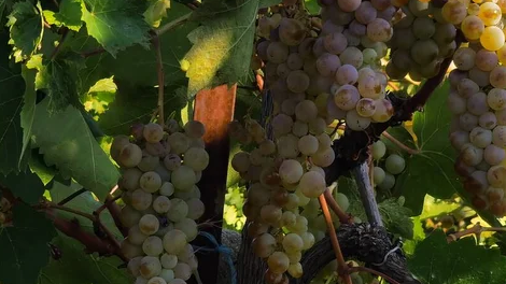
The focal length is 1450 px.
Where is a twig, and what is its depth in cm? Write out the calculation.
Pixel: (159, 77)
Endpoints: (155, 32), (162, 126)
Size in pixels = sqrt((162 - 155)**2 + (126 - 32)**2) = 94 px
Real size ~ 7.5 cm
Distance = focal length * real size / size in pixels = 1450 * 7.5 / 94 = 115.7 cm
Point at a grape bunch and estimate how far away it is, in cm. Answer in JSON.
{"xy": [496, 86], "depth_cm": 109.7}
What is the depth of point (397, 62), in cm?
112.8
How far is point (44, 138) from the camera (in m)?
1.143
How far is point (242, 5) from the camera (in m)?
1.034
